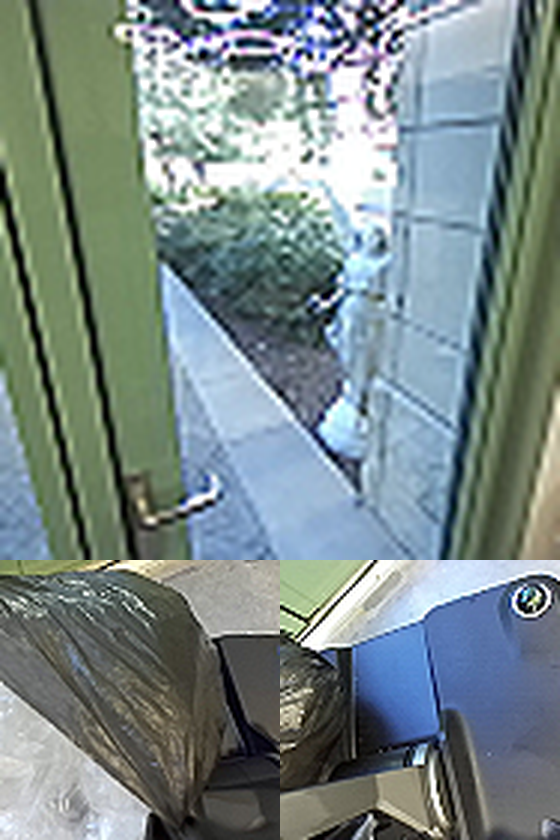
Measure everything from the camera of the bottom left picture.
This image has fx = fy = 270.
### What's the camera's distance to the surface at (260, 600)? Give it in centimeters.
around 98.2 cm

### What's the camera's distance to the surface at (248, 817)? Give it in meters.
around 0.213 m

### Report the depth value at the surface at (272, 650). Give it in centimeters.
around 59.0 cm

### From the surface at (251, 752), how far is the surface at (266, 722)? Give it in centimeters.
around 6.7 cm

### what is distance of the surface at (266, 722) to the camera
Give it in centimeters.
around 53.1 cm

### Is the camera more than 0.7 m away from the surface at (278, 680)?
no

